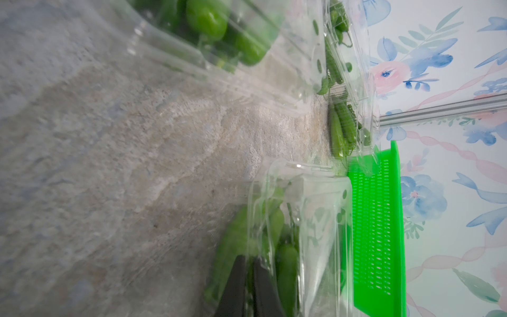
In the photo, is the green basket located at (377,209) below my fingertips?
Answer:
No
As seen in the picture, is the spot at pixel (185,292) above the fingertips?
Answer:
No
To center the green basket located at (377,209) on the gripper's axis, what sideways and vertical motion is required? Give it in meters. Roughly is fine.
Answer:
Right by 0.26m, down by 0.15m
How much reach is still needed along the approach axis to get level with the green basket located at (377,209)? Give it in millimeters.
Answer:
216mm
